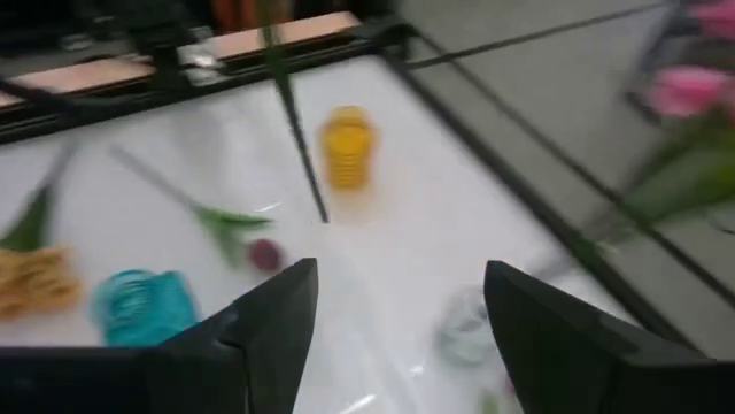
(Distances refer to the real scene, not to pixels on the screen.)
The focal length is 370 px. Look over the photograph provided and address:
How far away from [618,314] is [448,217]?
0.218 m

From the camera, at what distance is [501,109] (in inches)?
78.55

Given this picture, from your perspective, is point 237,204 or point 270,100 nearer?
point 237,204

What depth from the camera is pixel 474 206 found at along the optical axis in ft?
1.634

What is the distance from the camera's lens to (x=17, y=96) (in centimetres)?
49.4

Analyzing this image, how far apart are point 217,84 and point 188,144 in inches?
5.30

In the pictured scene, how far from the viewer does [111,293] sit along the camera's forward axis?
26.7 cm

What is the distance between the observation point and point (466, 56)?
231.7cm

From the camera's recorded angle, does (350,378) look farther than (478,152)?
No

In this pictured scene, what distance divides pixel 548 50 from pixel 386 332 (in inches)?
102.21

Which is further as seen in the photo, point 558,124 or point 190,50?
point 558,124

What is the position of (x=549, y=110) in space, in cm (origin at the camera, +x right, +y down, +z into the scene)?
(97.6, -53.0, 200.5)

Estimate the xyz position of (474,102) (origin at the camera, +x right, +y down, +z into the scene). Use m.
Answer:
(0.575, -0.577, 2.023)

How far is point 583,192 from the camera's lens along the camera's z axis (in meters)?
1.648

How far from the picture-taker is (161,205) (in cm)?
47.4

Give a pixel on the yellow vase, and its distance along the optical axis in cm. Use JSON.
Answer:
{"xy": [348, 146], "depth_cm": 45.0}

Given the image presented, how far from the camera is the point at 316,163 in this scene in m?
0.531

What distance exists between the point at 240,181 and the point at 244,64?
269 mm
